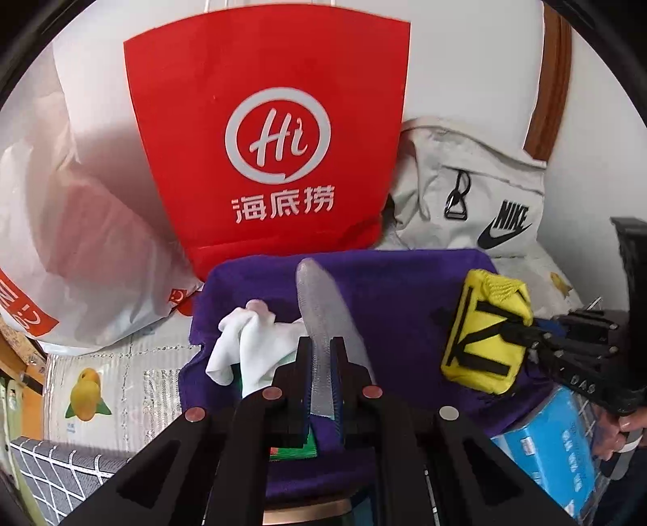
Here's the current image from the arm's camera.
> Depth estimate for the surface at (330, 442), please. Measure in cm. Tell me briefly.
16.7 centimeters.
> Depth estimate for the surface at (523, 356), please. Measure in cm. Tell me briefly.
15.6 centimeters.
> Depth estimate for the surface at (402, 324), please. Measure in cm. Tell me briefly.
24.4 centimeters.
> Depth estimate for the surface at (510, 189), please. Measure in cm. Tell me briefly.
25.4 centimeters.
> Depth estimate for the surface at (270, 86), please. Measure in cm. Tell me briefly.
13.8 centimeters.
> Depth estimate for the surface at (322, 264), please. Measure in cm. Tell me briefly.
25.6 centimeters.
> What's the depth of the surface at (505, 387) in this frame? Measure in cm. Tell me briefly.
Its depth is about 16.0 centimeters.
